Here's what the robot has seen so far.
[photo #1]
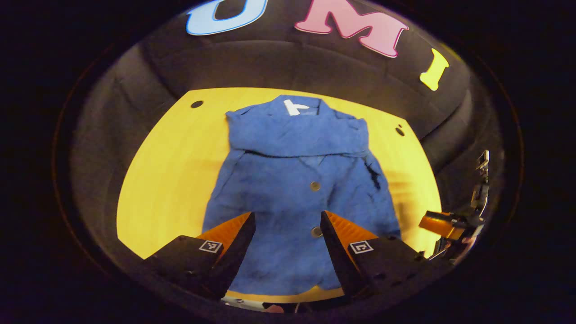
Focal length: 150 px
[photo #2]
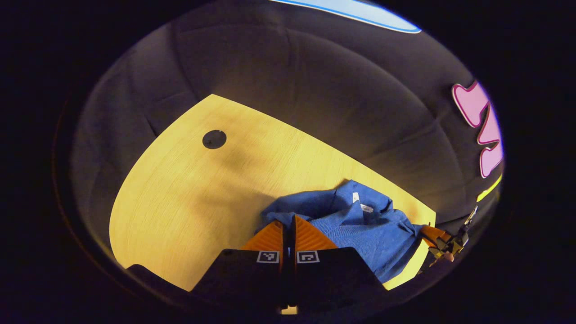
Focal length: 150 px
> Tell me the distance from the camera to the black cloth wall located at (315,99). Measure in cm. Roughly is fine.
22
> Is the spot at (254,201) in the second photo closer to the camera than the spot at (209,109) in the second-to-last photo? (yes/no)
yes
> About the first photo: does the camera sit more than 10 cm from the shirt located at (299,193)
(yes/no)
yes
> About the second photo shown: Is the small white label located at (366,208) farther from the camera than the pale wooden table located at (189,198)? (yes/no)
yes
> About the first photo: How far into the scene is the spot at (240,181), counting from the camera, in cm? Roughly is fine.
28
